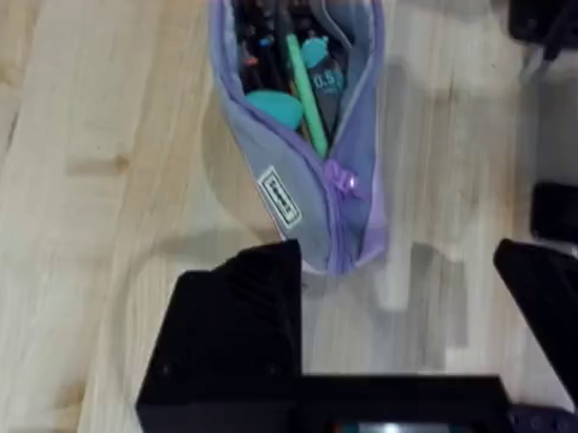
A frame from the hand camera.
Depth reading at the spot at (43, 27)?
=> Looks like 351mm.
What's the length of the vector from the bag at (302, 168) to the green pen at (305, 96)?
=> Roughly 77mm in a straight line.
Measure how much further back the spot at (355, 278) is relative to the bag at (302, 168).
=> The spot at (355, 278) sits 78mm further back.
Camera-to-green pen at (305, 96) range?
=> I'd say 306mm.
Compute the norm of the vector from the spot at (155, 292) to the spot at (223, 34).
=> Roughly 184mm.
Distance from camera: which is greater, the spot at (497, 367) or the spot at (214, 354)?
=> I think the spot at (497, 367).
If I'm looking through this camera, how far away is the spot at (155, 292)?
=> Around 323mm.
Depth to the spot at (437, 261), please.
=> That's 337mm.
